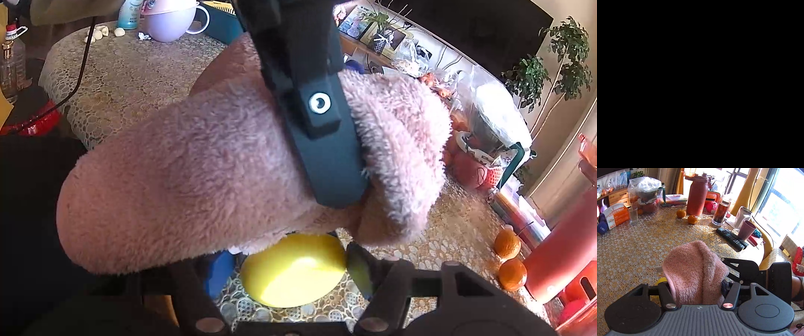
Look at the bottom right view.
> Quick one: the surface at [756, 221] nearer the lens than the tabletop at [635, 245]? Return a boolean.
false
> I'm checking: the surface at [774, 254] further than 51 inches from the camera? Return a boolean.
false
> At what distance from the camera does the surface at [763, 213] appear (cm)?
201.4
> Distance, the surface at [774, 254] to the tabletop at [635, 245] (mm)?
993
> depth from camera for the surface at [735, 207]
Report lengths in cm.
93.2
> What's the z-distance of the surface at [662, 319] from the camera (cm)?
4.4
